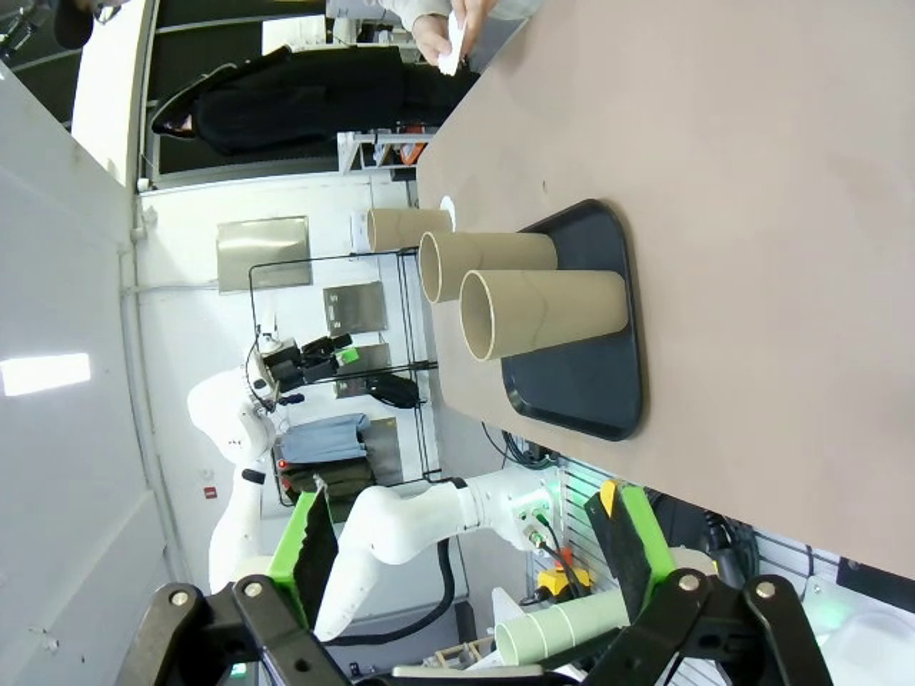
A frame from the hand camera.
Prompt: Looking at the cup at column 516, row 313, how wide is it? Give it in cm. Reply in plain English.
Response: 7.1cm or so.

